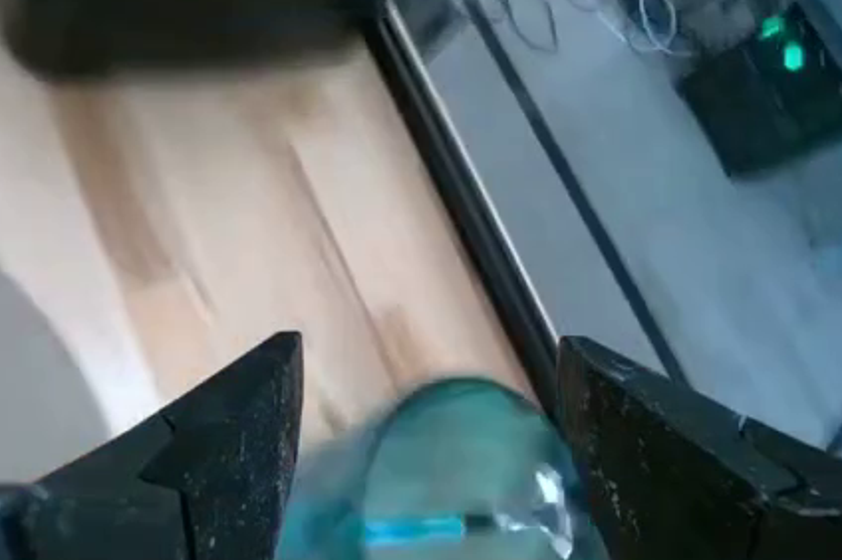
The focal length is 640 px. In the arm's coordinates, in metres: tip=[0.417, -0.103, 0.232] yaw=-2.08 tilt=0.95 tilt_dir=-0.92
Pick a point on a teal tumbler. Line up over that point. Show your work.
Teal tumbler: at (455, 467)
Going straight down, the gripper lands at: (147, 503)
Offset right in the image ≈ 0.063 m
Offset up in the image ≈ 0.000 m
Image right, in the arm's axes = (cos(yaw), sin(yaw)) = (cos(-2.08), sin(-2.08)) = (-0.487, -0.873)
Image up, in the arm's axes = (-sin(yaw), cos(yaw)) = (0.873, -0.487)
Move = offset right × image right + offset up × image up = 0.063 × (-0.487, -0.873) + 0.000 × (0.873, -0.487) = (-0.031, -0.055) m
New position = tip + move = (0.417, -0.103) + (-0.031, -0.055) = (0.386, -0.158) m
Length of the move = √((-0.031)² + (-0.055)²) = 0.063 m
Lined up to begin with (within 0.02 m)? 0.063 ≥ 0.02, so no
